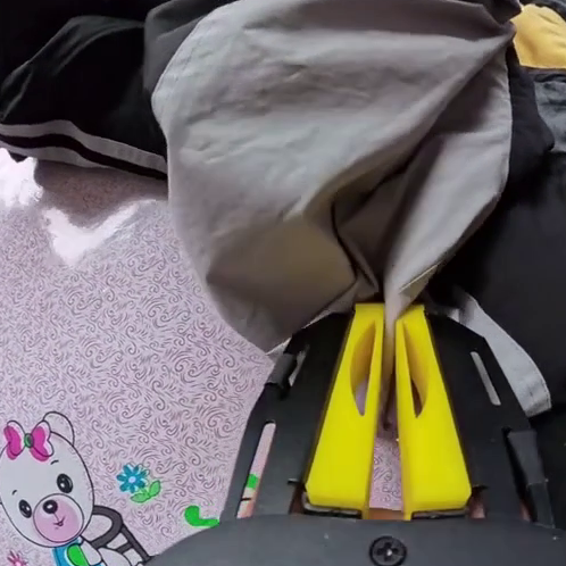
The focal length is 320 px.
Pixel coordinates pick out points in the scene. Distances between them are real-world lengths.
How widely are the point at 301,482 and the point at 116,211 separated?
27.5 cm

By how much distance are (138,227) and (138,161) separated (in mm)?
54

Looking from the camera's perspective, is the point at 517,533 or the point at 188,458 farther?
the point at 188,458

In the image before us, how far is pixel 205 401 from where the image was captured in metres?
0.221

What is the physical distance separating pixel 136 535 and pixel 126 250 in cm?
21.8

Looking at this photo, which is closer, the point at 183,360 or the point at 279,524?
the point at 279,524

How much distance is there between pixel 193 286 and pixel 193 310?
1.8 cm

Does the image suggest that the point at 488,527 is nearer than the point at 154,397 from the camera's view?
Yes

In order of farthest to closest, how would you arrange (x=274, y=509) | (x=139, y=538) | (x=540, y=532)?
(x=139, y=538), (x=274, y=509), (x=540, y=532)

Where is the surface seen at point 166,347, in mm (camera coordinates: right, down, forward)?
(-88, 45, 232)

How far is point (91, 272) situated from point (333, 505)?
0.860 feet

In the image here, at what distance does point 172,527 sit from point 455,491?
22.9 centimetres

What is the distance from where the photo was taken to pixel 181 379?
0.225 metres

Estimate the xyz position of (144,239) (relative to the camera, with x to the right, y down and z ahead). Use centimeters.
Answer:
(-11.5, -3.6, 25.9)

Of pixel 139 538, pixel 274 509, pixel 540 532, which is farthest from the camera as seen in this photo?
pixel 139 538

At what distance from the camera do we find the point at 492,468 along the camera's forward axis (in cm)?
5.2

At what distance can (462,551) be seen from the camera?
0.036 m

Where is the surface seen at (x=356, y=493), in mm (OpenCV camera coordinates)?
(13, 45, 57)

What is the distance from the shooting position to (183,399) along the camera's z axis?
0.221 meters

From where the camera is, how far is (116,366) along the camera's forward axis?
8.93 inches

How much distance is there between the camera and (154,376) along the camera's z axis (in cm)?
22.6

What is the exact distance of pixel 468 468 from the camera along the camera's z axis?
0.054 metres

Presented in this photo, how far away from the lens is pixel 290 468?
6.5 centimetres
